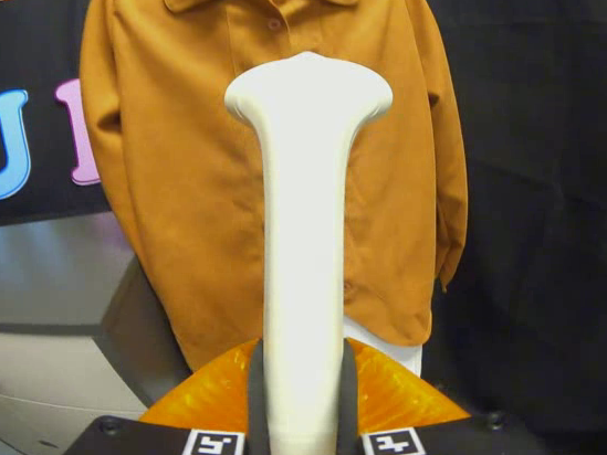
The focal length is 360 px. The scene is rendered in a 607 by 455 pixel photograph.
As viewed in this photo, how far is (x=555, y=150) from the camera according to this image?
583 millimetres

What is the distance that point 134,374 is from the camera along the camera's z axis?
12.13 inches

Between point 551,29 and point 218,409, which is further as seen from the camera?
point 551,29

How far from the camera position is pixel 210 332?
428 mm

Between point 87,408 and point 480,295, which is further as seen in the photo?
point 480,295

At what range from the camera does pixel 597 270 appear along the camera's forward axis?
0.529 metres

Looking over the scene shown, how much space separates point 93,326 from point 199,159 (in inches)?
8.88

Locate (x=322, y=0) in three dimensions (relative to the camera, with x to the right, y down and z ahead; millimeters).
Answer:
(22, -300, 341)

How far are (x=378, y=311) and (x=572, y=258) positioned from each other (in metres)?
0.469

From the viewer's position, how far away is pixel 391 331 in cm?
46.8

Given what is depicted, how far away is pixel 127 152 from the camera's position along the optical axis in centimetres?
35.8

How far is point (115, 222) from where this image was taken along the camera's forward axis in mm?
481

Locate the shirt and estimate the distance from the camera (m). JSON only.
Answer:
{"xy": [176, 152], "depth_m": 0.368}

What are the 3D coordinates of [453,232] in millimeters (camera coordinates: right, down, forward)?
(235, 13, 535)

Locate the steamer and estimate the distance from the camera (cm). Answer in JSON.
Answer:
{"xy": [306, 243], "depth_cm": 12.8}

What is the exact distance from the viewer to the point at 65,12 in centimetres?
62.6

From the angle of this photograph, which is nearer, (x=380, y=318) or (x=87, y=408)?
(x=87, y=408)

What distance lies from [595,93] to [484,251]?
20.33 inches

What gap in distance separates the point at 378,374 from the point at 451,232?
47.4cm
